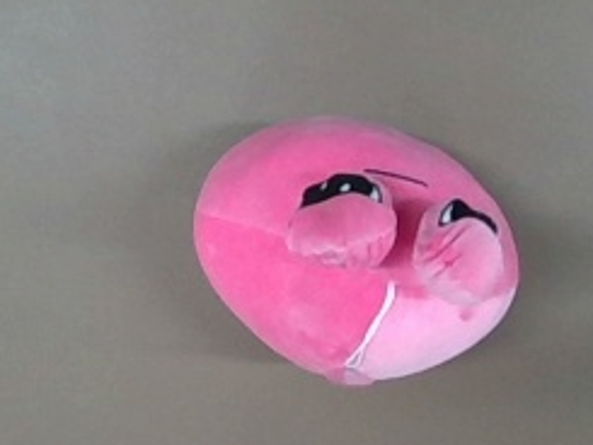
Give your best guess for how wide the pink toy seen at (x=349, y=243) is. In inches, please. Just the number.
6.8

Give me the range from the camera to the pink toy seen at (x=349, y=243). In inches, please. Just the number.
17.0

